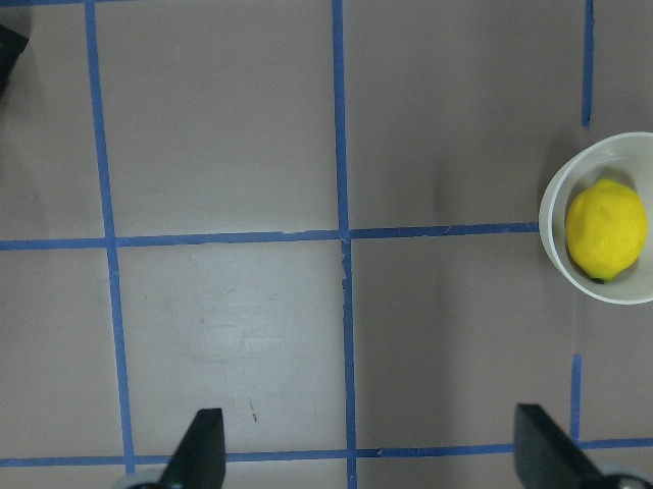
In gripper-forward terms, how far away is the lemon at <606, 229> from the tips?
Roughly 271 mm.
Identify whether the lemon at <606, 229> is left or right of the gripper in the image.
Right.
